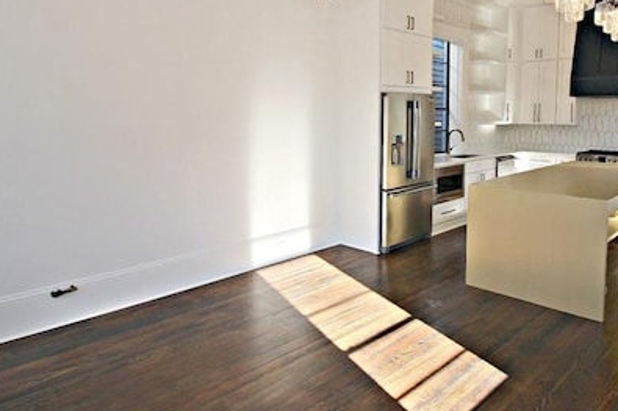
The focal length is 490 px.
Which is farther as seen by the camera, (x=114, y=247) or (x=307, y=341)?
(x=114, y=247)

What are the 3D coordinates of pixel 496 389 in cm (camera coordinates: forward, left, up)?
(247, -96, -93)

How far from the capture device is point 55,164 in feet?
11.0

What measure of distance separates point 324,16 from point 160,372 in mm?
3464

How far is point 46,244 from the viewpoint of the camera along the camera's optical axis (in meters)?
3.40

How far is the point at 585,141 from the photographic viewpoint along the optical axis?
6.53 meters

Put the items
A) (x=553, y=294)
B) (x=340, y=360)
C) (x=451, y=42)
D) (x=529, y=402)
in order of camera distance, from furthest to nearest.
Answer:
(x=451, y=42) → (x=553, y=294) → (x=340, y=360) → (x=529, y=402)

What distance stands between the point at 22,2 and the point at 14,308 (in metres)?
1.87

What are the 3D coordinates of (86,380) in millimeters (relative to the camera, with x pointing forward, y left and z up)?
(2836, 1151, -911)

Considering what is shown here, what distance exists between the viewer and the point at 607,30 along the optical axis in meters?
4.19

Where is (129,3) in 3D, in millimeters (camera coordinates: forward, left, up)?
(3477, 1235, 1411)

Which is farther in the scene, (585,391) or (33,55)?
(33,55)

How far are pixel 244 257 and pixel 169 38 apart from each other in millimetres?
1913

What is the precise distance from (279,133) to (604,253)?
2824 millimetres

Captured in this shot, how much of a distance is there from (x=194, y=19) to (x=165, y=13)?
0.24m

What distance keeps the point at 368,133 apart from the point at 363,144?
129 mm

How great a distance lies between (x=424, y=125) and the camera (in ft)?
16.3

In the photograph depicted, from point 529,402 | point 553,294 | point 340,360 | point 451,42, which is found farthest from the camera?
point 451,42

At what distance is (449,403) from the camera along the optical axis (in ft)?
7.81

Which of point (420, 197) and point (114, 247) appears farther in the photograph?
point (420, 197)

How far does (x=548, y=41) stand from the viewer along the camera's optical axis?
6.41 meters

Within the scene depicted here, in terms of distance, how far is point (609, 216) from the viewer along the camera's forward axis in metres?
3.10

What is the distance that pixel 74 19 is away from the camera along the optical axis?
328cm
